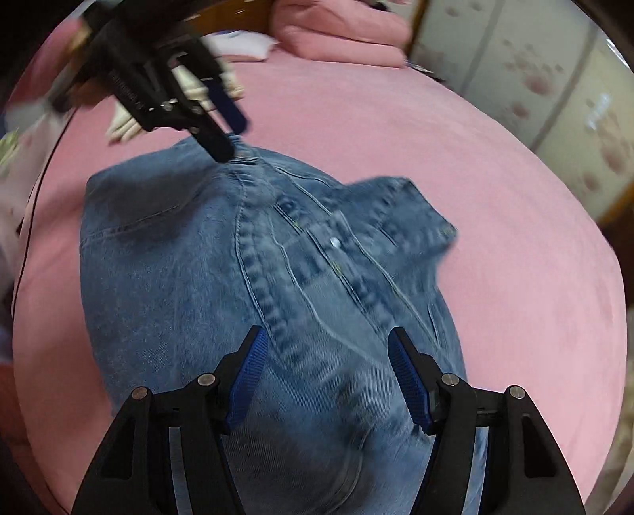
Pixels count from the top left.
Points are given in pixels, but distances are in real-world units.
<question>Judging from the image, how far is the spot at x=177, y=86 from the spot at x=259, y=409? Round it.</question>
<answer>12 inches.</answer>
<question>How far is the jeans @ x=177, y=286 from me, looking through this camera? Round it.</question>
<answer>9 inches.</answer>
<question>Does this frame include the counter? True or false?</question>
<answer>False.</answer>
